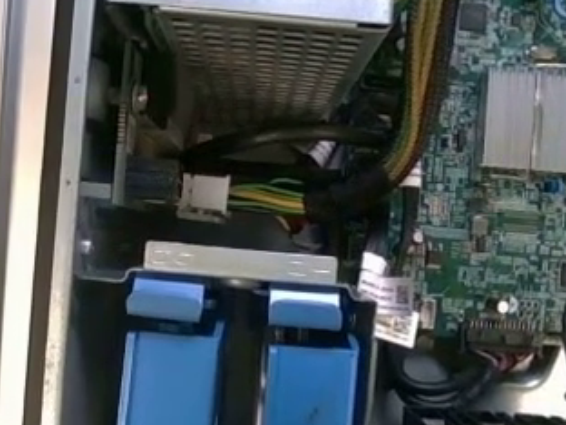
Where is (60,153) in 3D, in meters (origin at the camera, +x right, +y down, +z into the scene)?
(-0.046, -0.012, 0.148)

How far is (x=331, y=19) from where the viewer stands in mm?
156

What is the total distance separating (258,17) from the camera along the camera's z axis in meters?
0.156

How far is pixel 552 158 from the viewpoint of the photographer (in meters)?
0.296

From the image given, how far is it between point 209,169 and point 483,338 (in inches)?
5.68

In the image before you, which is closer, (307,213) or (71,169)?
(71,169)

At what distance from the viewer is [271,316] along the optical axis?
15.9cm

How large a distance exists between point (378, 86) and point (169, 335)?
0.555 feet

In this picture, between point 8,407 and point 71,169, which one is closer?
point 71,169

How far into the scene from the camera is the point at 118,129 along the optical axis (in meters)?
0.175

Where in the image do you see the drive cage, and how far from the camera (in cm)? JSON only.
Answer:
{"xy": [234, 267], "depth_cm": 16.3}

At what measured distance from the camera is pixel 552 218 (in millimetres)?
302

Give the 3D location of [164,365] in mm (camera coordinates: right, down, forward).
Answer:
(-27, 35, 160)

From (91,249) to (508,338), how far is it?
19.4cm

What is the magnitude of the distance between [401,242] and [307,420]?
10.5 centimetres

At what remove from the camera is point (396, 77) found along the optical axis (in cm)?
29.6

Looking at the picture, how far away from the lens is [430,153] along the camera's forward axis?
11.87 inches

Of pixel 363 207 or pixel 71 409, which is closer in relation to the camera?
pixel 71 409
